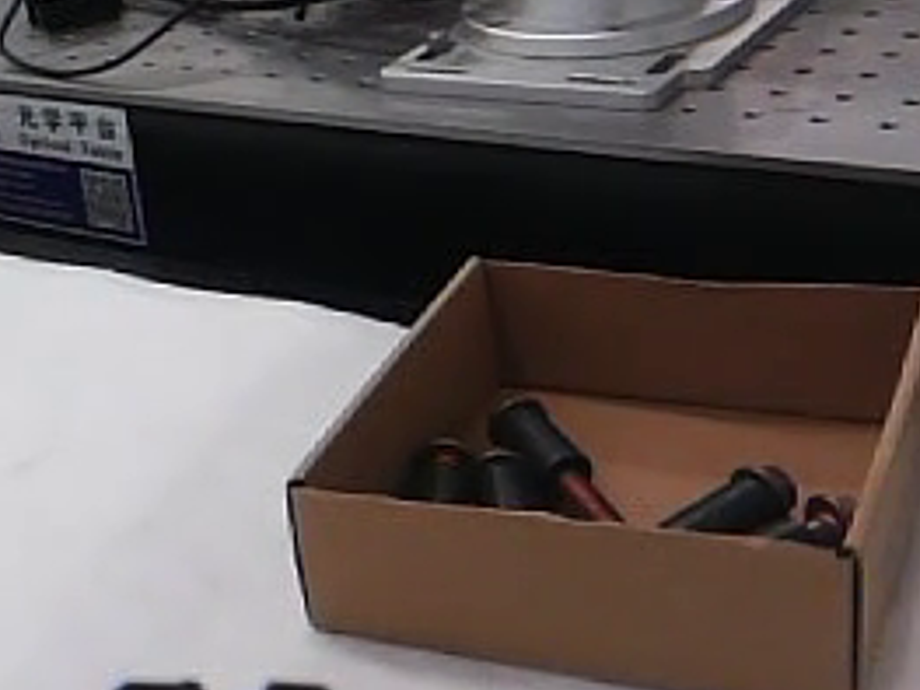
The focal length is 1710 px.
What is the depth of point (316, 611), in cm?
49.1
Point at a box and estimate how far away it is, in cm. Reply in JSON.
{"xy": [687, 387], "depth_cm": 56.6}
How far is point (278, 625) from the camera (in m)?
0.50
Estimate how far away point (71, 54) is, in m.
0.86
